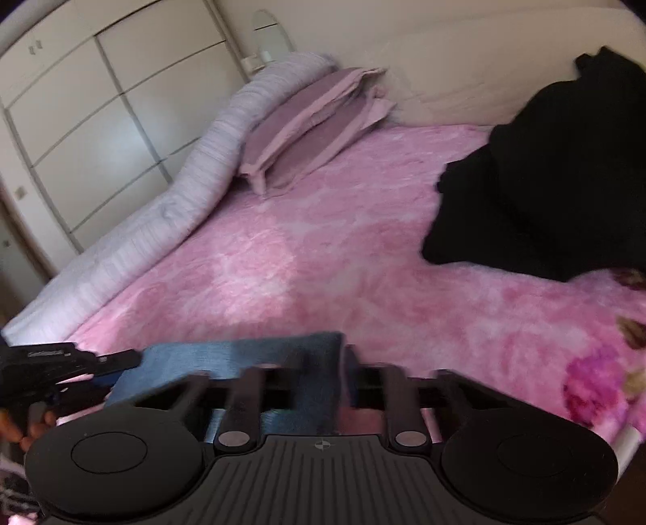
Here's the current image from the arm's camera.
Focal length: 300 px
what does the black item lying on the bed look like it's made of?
It looks like soft fabric.
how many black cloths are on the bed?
There is one.
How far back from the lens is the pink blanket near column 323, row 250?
around 41.6 centimetres
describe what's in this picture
A bed with a pink floral cover holds mauve pillows, a long pale bolster, a black cloth and a folded blue cloth, with white cabinets behind and a black gripper in front.
